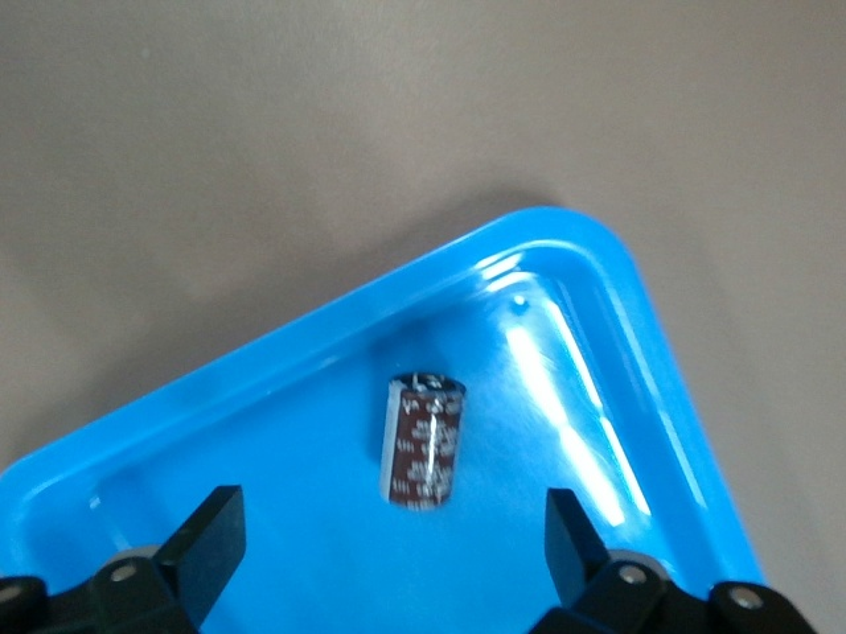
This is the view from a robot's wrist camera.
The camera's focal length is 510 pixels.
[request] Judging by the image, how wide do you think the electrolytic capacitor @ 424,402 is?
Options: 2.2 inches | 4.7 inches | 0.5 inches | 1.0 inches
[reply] 1.0 inches
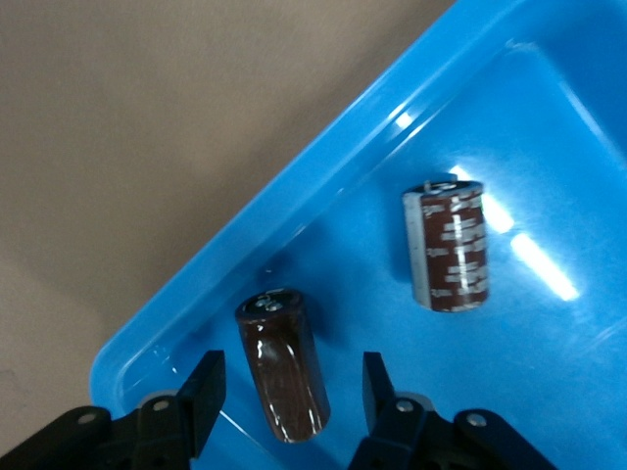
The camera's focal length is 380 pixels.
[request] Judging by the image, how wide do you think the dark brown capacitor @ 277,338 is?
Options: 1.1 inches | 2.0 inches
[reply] 1.1 inches
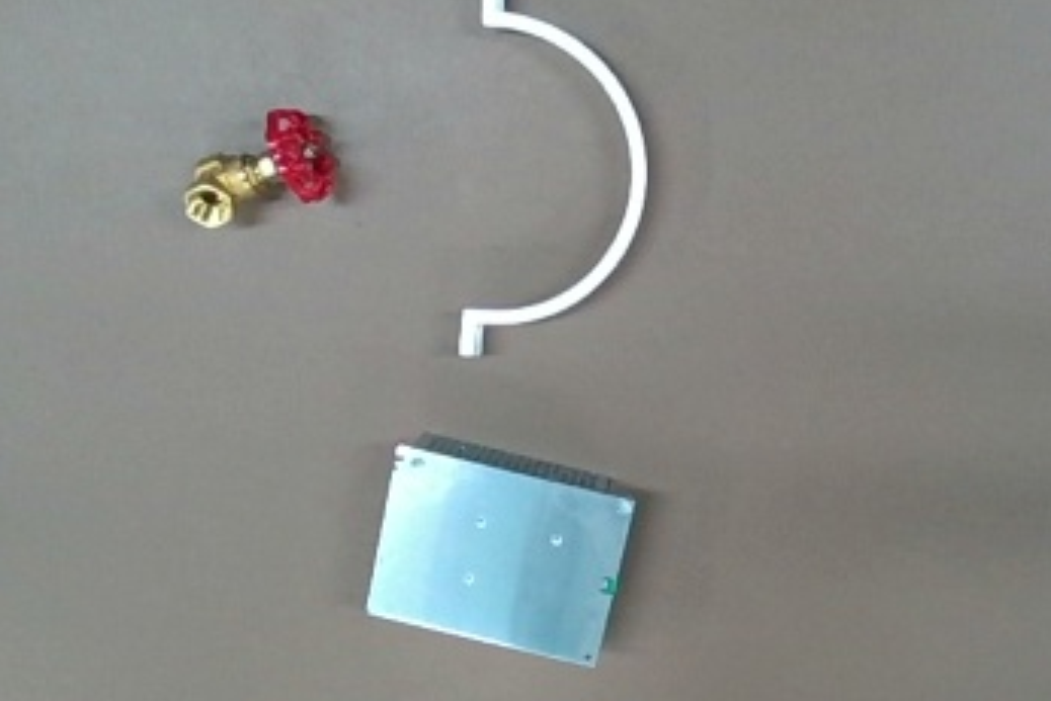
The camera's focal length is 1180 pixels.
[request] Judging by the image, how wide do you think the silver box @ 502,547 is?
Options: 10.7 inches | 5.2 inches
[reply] 5.2 inches
